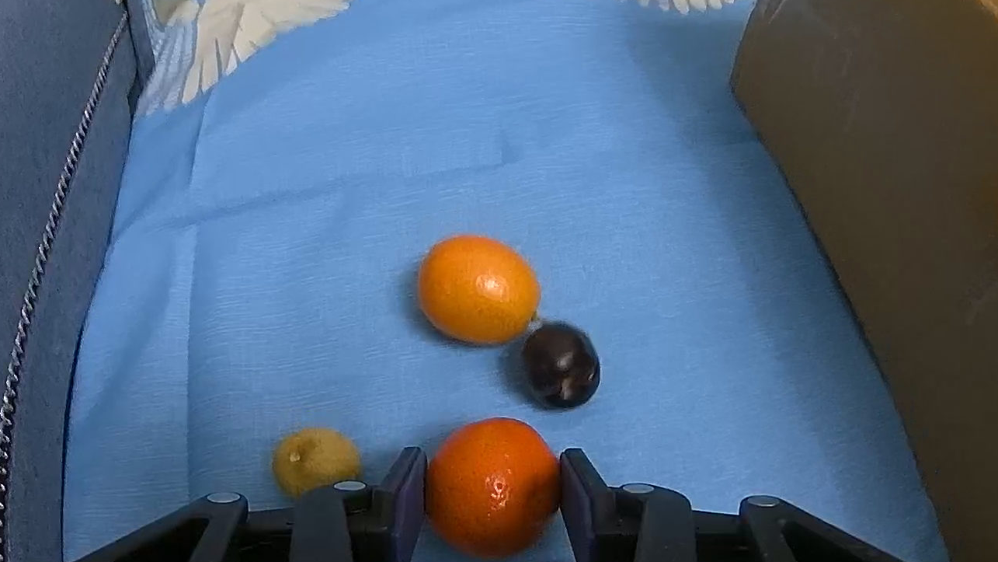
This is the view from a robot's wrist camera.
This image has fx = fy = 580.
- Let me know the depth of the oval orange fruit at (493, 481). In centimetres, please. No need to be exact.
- Approx. 13 cm.
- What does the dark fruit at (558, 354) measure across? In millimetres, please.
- Approx. 23 mm.
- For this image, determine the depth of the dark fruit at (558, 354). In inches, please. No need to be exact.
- Approx. 7 in.
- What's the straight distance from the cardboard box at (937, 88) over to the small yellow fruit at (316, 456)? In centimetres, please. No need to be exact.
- Approx. 23 cm.
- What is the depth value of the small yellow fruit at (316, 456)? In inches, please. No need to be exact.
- Approx. 6 in.
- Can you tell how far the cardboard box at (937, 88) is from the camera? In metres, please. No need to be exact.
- Approx. 0.14 m.
